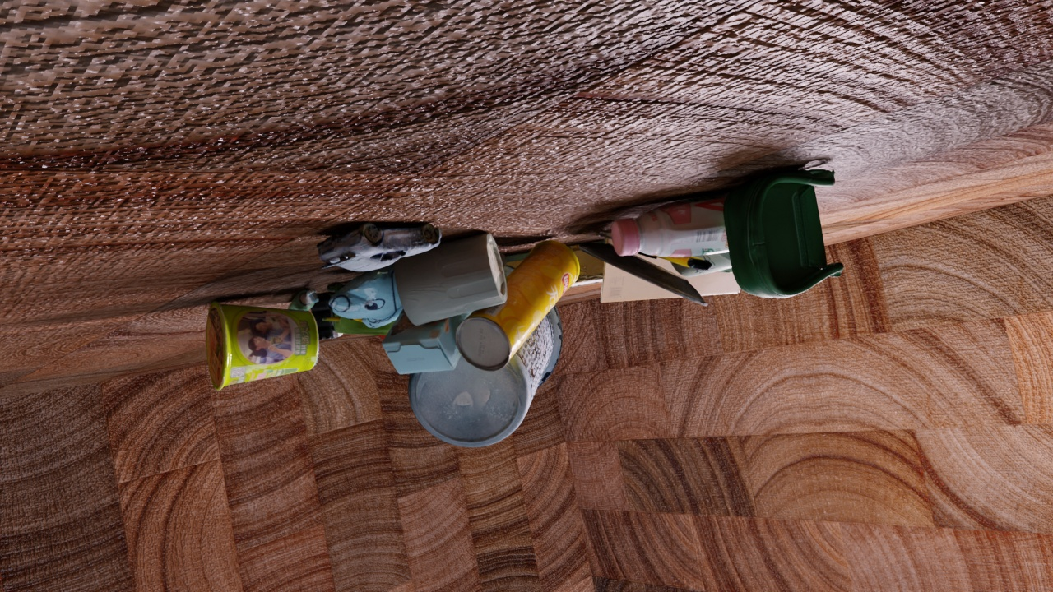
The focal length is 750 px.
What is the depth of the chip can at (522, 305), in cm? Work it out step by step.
Edge pixels: (573, 250), (466, 360)
Physical span across the view ≈ 18.5 cm
Span in the image = √((573 − 466)² + (360 − 250)²) = 153 px
Distance = focal length × physical span ÷ span in the image = 750 × 18.5 ÷ 153 = 90.7 cm
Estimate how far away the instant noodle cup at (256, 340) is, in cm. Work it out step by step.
Edge pixels: (206, 344), (319, 344)
Physical span across the view ≈ 14.7 cm
Span in the image = 319 − 206 = 113 px
Distance = focal length × physical span ÷ span in the image = 750 × 14.7 ÷ 113 = 97.6 cm
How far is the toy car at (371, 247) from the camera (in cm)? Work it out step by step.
Edge pixels: (324, 266), (433, 225)
Physical span across the view ≈ 10.4 cm
Span in the image = √((433 − 324)² + (266 − 225)²) = 116 px
Distance = focal length × physical span ÷ span in the image = 750 × 10.4 ÷ 116 = 67.2 cm
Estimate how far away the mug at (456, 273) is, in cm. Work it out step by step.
Edge pixels: (398, 293), (503, 266)
Physical span across the view ≈ 12.0 cm
Span in the image = √((503 − 398)² + (293 − 266)²) = 108 px
Distance = focal length × physical span ÷ span in the image = 750 × 12.0 ÷ 108 = 83.3 cm
